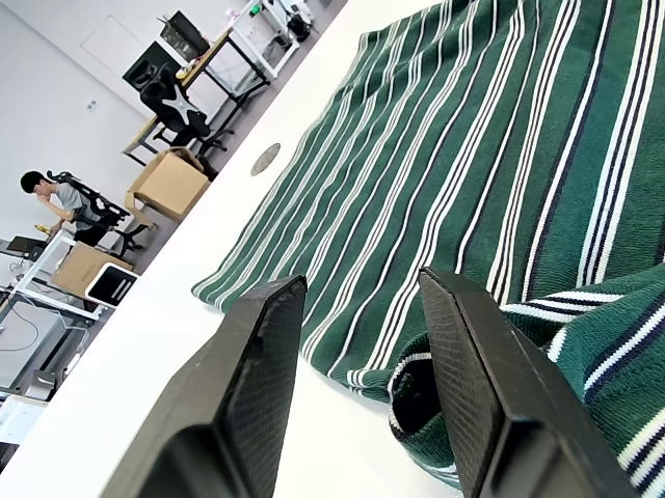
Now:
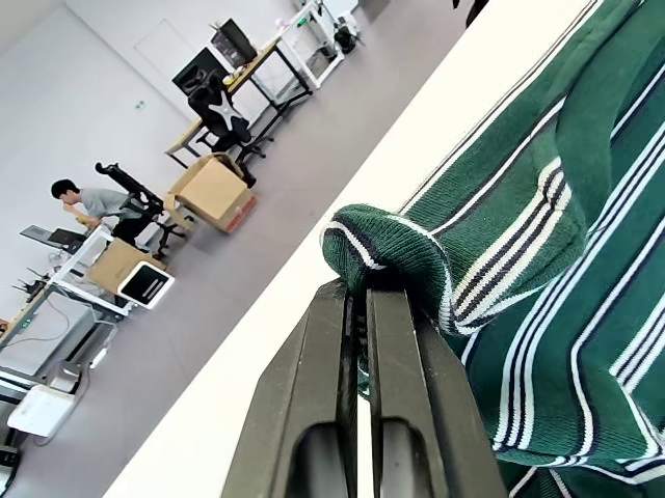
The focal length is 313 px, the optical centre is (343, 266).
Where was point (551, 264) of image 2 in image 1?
moved
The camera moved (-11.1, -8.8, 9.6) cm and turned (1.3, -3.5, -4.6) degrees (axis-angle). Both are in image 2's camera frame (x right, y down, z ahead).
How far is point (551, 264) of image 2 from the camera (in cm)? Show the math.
Same point in image 1: it moved, so can't triangulate
Estimated depth: about 9.5 cm
